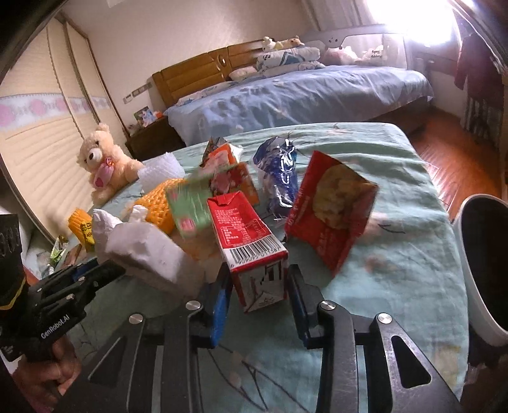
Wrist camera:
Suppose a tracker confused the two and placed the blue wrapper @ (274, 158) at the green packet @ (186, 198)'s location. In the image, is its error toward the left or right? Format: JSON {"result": "left"}
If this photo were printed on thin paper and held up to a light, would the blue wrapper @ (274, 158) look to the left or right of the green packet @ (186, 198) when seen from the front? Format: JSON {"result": "right"}
